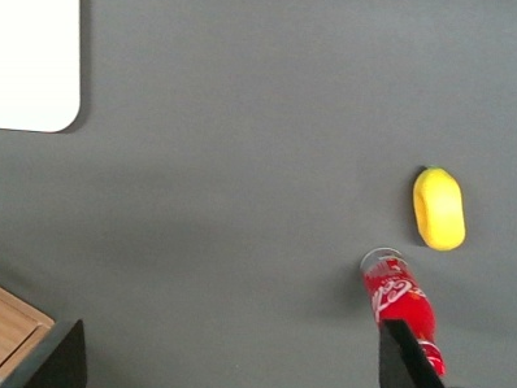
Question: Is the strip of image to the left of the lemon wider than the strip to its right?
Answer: Yes

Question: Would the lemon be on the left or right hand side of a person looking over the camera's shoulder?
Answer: Right

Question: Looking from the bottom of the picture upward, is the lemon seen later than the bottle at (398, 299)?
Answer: Yes

